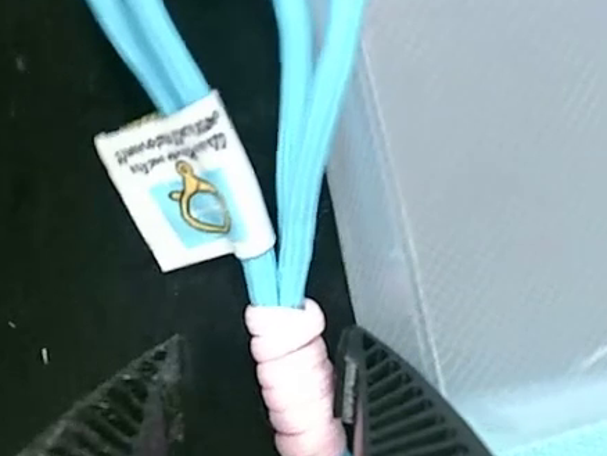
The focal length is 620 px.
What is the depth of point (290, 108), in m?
0.116
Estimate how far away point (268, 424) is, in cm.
13.8
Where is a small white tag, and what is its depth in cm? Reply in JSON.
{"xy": [179, 169], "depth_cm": 12.2}
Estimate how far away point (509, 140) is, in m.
0.130
